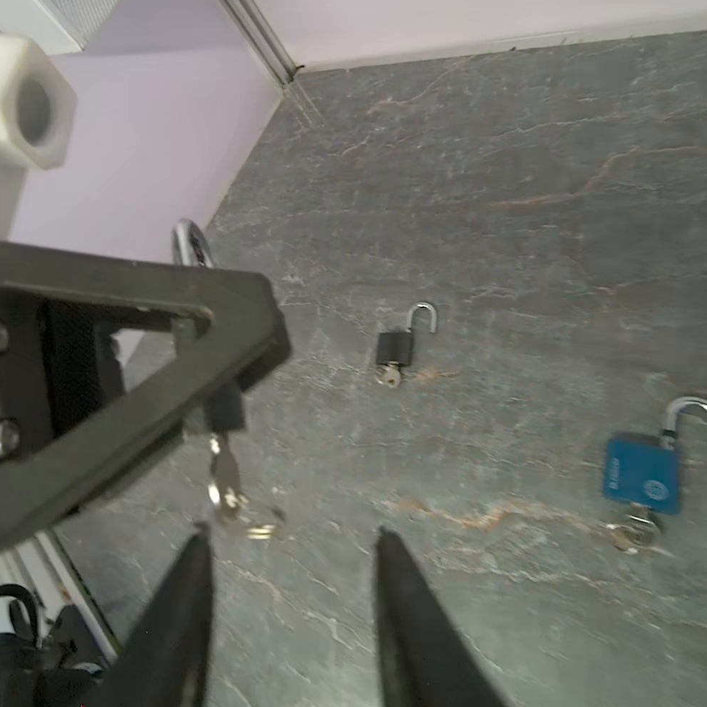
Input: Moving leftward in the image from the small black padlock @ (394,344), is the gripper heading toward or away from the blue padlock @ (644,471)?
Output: Away from
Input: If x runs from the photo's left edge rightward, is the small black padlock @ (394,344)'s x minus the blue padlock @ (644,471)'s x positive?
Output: No
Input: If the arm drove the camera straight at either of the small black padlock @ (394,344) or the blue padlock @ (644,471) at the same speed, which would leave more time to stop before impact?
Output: The small black padlock
